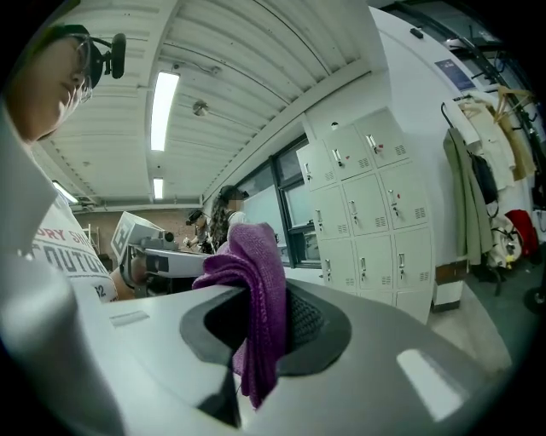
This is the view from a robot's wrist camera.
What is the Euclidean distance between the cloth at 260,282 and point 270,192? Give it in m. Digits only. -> 2.596
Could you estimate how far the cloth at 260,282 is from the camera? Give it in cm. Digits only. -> 8.1
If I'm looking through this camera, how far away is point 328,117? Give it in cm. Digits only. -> 136.8
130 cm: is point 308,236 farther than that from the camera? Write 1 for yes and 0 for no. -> 1
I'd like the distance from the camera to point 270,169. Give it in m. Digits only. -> 2.483
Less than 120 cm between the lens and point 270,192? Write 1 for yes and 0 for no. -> 0
